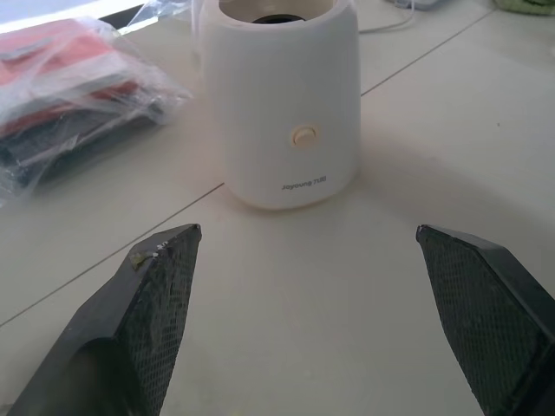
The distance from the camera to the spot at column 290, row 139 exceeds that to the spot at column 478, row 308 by 19cm.
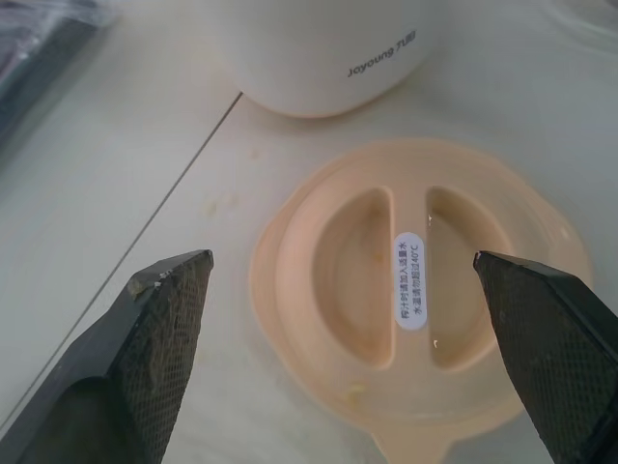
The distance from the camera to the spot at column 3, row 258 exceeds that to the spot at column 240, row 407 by 6cm.
